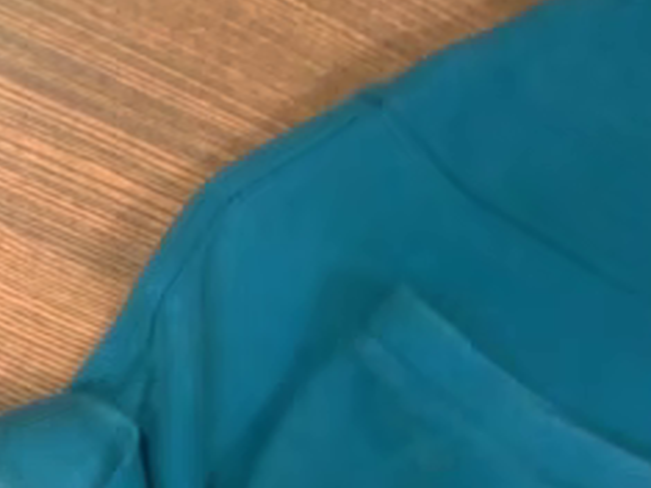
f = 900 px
1. Depth to the spot at pixel 336,300, please. Tell me briefly.
29.8 cm.
2. I want to know how far the spot at pixel 505,445 is from the spot at pixel 469,162. Tell me briefly.
Roughly 9.4 cm in a straight line.
3. What distance is the spot at pixel 494,433 from the camera at? Tell me briefly.
Close to 31.4 cm.
4. Camera-to-spot at pixel 505,445 range? Tell me briefly.
Somewhere near 31.5 cm.
5. Can you tell how far the spot at pixel 256,37 is from the camera? Answer in a sentence.
The camera is 29.7 cm from the spot at pixel 256,37.
